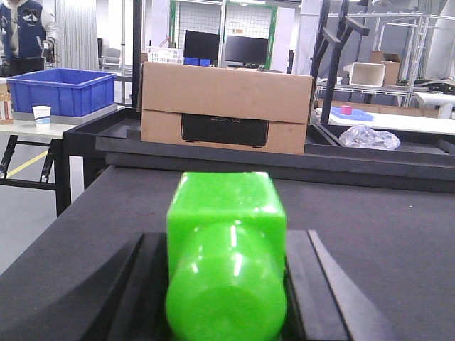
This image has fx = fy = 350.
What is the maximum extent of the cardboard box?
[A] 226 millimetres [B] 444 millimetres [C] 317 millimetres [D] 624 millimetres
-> [B]
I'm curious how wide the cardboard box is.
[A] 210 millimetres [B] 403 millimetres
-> [A]
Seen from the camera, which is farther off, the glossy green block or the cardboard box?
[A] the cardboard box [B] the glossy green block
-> [A]
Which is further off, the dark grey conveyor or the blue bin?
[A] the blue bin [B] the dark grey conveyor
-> [A]
